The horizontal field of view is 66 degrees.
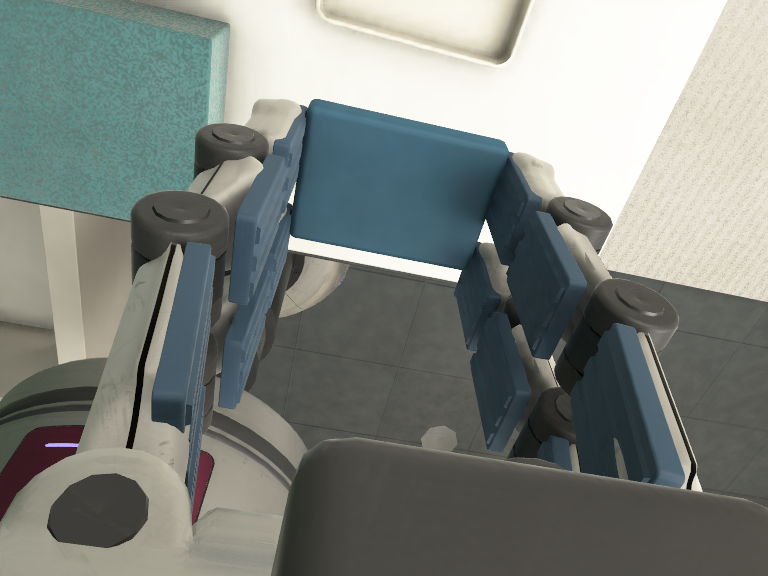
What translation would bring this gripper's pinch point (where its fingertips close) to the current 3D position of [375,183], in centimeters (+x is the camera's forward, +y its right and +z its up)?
(0.4, -0.3, 1.6)

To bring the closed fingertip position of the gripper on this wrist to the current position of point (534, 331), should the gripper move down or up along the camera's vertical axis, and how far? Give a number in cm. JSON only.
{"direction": "down", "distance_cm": 2.0}

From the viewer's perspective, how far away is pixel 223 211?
0.096 m

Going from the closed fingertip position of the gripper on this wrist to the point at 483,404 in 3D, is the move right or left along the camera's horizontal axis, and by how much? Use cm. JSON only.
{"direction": "right", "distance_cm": 2.2}

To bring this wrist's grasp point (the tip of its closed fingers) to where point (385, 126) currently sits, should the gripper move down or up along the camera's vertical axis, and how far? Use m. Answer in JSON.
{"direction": "up", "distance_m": 0.029}

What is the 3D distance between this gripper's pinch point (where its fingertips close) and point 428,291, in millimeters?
1397

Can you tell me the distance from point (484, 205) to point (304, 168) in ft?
0.158

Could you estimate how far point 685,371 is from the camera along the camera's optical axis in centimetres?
168.8

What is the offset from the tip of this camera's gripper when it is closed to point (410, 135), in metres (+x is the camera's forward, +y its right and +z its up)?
(-0.003, 0.005, 0.027)

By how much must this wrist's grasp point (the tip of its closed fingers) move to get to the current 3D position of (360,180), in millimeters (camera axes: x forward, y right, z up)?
(4, -7, 17)

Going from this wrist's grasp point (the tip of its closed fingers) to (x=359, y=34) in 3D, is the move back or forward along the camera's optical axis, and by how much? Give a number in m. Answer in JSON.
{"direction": "forward", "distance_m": 0.241}

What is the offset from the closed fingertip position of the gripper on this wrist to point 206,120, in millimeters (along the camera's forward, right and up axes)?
(225, -114, 95)

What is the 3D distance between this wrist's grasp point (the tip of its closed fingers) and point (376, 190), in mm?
16

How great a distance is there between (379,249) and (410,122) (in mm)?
36

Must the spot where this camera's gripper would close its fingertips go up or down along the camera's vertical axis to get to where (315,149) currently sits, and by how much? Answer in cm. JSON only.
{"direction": "up", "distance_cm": 2.4}

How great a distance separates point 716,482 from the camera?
6.448 feet

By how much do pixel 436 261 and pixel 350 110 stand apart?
0.048 metres

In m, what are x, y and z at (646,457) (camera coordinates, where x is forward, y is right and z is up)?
(0.075, 0.033, -0.022)

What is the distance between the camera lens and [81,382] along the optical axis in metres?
0.505

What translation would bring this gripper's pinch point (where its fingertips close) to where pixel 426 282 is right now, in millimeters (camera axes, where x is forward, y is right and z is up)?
(1376, 109, 3)
